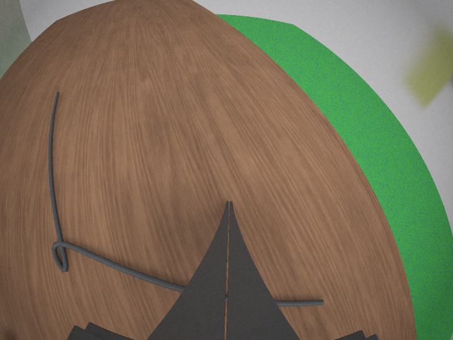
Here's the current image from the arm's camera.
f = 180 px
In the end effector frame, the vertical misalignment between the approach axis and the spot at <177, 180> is 1.5 centimetres up.
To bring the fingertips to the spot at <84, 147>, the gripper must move 16.0 centimetres left, 4.9 centimetres up and 1.8 centimetres forward.
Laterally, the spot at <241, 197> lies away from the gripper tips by 1.1 centimetres right.
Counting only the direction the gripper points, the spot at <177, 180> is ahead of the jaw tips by 1.2 centimetres.
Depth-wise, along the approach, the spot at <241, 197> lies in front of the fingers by 1.0 centimetres.
